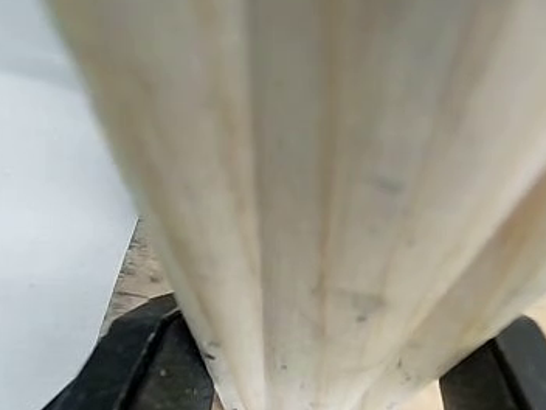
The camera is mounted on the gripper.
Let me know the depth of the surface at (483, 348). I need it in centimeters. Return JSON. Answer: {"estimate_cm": 6.3}
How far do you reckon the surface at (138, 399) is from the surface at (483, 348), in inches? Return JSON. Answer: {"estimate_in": 1.9}
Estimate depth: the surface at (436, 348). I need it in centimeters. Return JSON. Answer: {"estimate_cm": 6.3}
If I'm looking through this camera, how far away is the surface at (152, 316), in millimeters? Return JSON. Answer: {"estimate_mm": 74}
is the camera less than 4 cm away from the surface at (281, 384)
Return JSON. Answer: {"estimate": false}
